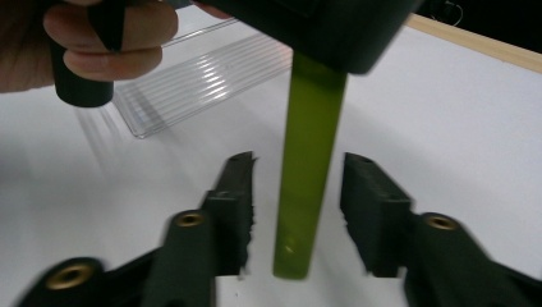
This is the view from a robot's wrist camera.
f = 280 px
Q: Which one's nearer, the spot at column 427, row 63 or the spot at column 510, row 124?
A: The spot at column 510, row 124.
Q: Which one's nearer, the spot at column 395, row 127 or the spot at column 399, row 173?
A: The spot at column 399, row 173.
Q: Which one's nearer, the spot at column 394, row 175 or the spot at column 341, row 120?
A: The spot at column 394, row 175.
Q: how about the spot at column 115, row 155, is it farther than 0.1 m from the camera
Return a boolean.
A: True
